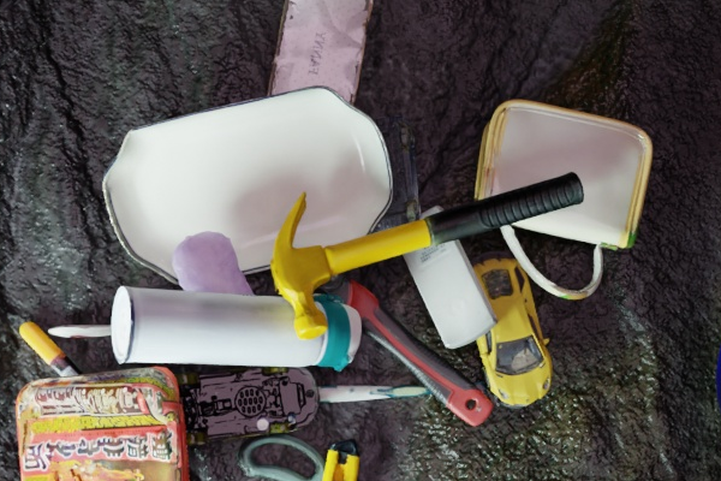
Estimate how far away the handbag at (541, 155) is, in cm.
108.1
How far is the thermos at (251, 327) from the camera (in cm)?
100.3
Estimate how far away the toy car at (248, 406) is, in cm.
105.3
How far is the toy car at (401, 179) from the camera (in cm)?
107.6
